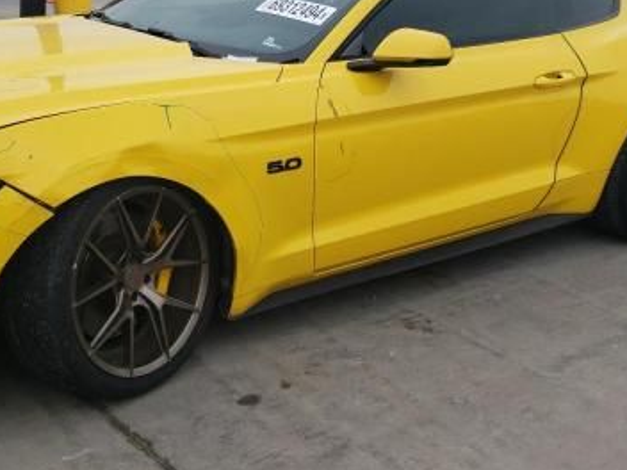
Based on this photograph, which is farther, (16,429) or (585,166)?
(585,166)

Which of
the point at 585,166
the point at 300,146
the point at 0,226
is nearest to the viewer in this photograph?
the point at 0,226

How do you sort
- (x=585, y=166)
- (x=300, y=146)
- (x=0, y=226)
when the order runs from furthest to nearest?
(x=585, y=166) > (x=300, y=146) > (x=0, y=226)

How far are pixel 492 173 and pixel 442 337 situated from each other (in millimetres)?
713

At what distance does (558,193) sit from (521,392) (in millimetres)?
1219

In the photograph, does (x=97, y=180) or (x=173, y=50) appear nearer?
(x=97, y=180)

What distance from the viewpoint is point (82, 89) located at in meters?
2.82

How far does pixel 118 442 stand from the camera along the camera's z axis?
9.23 feet

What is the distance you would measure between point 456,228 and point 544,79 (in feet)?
2.36

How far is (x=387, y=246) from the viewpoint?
3604 mm

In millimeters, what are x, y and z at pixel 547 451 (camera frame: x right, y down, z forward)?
(687, 636, 2981)

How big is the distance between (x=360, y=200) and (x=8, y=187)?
134 centimetres

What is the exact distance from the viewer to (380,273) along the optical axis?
3.71 m

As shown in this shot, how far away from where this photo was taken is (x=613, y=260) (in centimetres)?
458

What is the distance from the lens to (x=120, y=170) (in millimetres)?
2735

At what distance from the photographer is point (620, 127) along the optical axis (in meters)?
4.37

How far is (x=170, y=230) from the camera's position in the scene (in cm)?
300

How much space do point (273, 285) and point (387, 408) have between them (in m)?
0.55

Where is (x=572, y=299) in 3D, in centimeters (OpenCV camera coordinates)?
(106, 26, 410)

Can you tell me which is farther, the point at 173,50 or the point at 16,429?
the point at 173,50

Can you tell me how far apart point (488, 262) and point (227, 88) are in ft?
6.07

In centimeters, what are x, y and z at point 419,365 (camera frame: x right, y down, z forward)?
(36, 45, 343)

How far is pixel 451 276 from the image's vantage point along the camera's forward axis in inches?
167
